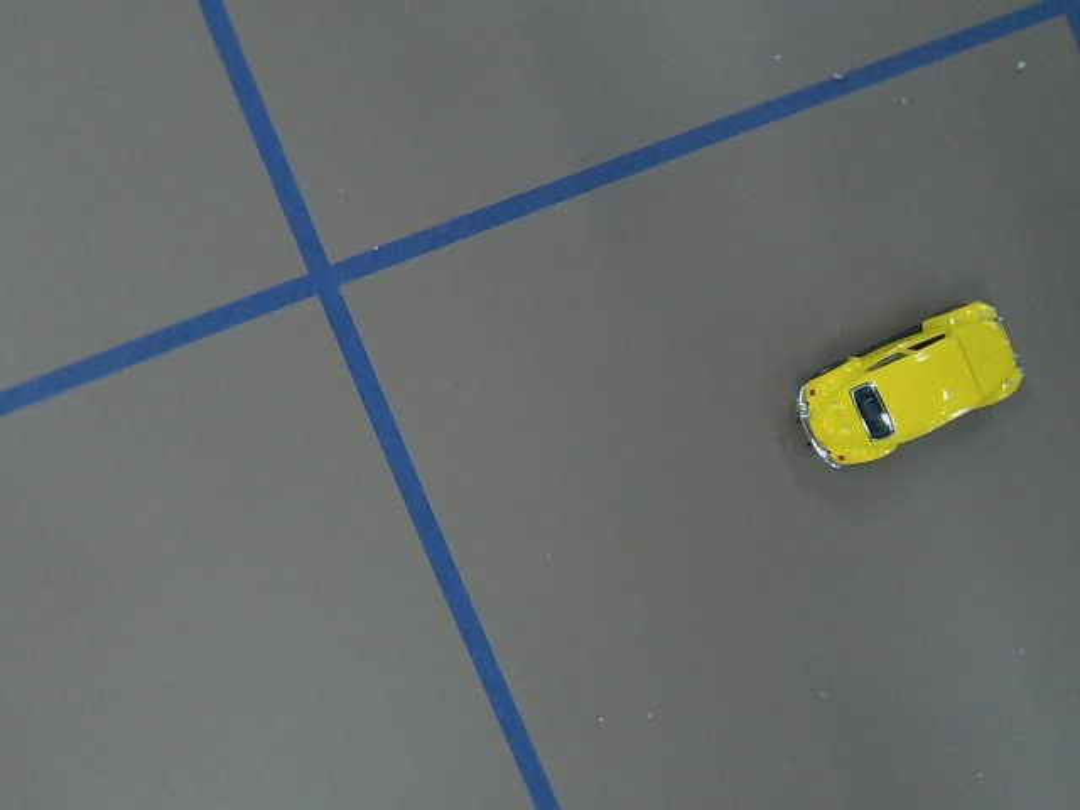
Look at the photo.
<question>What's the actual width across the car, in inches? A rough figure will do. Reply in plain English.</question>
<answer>It's about 2 in across.</answer>
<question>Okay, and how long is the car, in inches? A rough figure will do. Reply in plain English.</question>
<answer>Around 4 in long.</answer>
